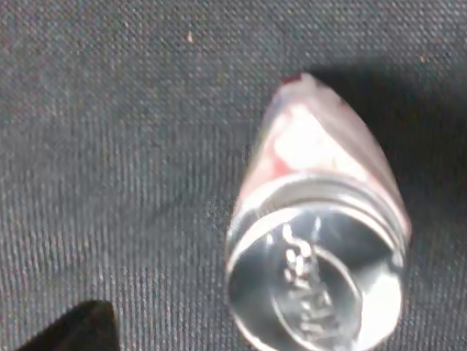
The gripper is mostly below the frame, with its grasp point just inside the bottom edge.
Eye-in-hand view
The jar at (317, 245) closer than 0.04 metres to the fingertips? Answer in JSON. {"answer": true}
